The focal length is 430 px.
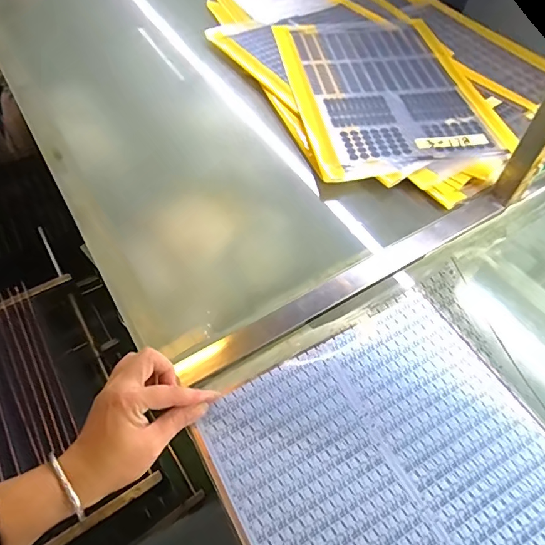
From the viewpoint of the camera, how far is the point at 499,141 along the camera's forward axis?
24.72 inches

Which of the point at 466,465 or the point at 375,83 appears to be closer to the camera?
the point at 466,465

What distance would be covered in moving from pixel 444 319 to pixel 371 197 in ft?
0.746

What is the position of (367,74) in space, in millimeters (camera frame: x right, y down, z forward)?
(159, -331, 726)

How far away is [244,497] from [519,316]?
0.351 m

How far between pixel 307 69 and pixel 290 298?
439 mm

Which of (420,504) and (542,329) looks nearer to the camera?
(420,504)

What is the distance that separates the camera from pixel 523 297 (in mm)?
501

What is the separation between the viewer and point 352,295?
1.621 feet

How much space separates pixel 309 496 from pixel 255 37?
0.758 meters

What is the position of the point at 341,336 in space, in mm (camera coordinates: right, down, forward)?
(68, 62, 424)

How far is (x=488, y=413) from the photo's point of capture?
0.404 m

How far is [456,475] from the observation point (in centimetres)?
38.4

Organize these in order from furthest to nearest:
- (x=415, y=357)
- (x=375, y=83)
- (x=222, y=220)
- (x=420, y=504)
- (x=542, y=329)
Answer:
(x=375, y=83) > (x=222, y=220) > (x=542, y=329) > (x=415, y=357) > (x=420, y=504)

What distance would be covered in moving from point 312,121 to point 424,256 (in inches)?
10.71

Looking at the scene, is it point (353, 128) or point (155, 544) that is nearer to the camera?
point (155, 544)

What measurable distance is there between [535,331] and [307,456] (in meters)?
0.286

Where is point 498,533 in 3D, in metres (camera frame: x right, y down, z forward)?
(0.187, 0.216, 0.359)

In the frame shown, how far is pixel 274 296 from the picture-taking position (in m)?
0.500

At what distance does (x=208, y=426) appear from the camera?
0.408m

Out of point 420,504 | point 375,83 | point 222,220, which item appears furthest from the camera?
point 375,83

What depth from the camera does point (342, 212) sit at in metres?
0.594

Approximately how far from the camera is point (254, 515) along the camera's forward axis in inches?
14.39
